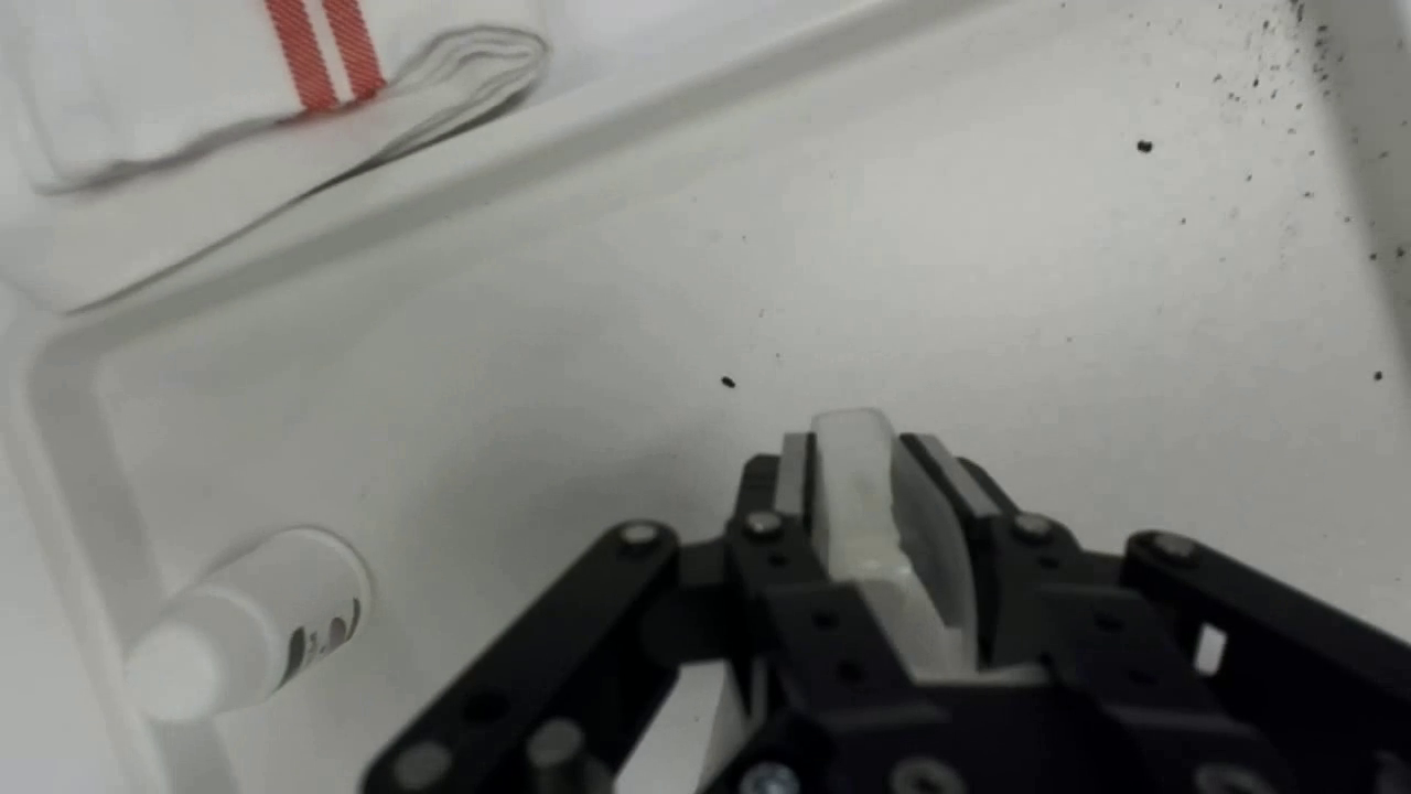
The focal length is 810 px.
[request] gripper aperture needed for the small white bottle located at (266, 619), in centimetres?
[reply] 4.0 cm
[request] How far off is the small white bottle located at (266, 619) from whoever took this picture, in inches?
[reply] 9.3 in
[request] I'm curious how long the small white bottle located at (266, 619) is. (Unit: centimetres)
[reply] 7.7 cm
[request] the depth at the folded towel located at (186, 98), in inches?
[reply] 9.1 in
